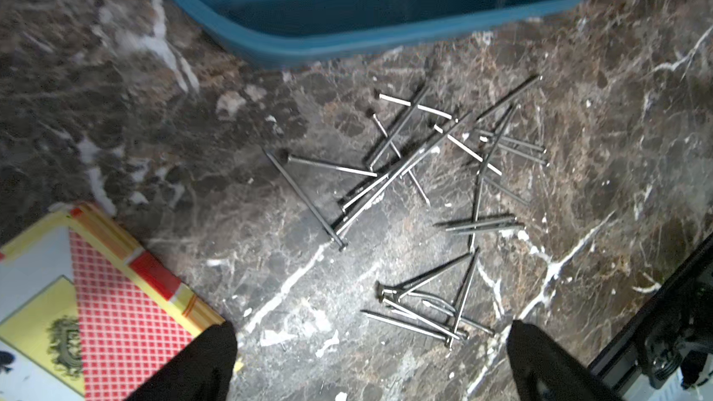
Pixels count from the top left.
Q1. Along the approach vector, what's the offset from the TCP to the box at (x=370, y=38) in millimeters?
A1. 66

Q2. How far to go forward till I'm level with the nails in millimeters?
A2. 122

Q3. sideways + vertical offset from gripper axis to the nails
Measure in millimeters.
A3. 29 to the right, 8 up

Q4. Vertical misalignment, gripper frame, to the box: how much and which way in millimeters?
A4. 82 up

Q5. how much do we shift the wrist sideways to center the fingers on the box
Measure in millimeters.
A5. 1 to the left

